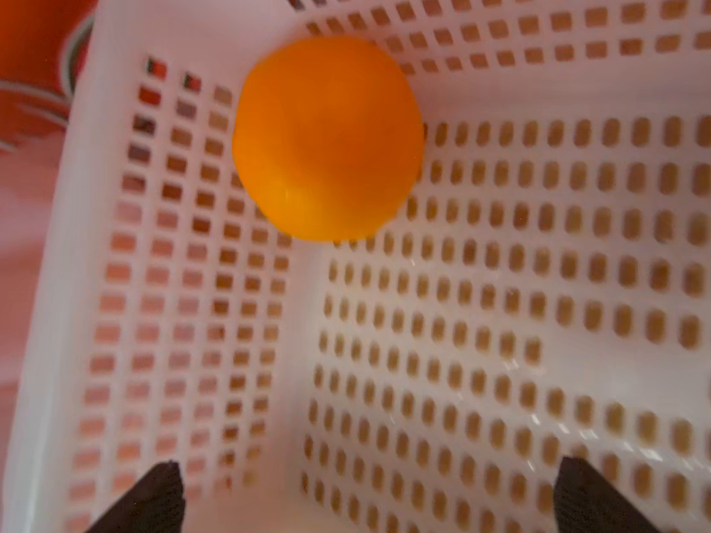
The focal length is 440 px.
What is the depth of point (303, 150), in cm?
14.4
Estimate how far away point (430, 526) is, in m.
0.173
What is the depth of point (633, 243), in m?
0.153
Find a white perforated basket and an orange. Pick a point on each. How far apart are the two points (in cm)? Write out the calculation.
White perforated basket: at (683, 278), depth: about 14.5 cm
Orange: at (326, 131), depth: about 14.3 cm
Offset across the image: about 12.6 cm
Depth offset = 14.5 - 14.3 = 0.2 cm
Total distance = sqrt(offset across the image^2 + depth offset^2) = sqrt(12.6^2 + 0.2^2) = 12.6 cm
